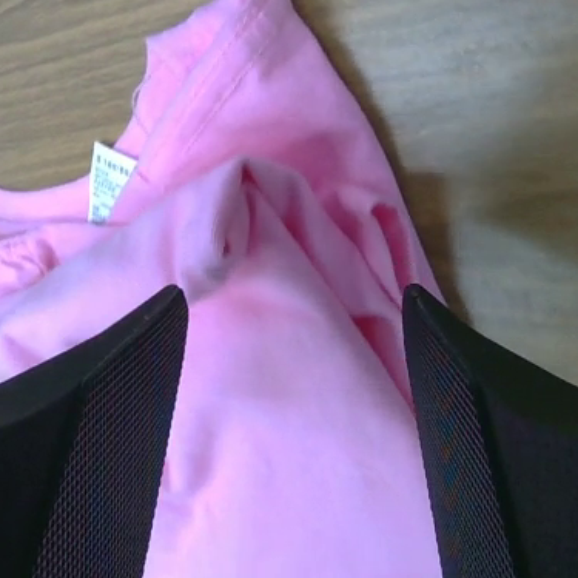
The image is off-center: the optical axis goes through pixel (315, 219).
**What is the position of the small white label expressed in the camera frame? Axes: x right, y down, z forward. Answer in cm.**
-7.9, -1.8, 23.3

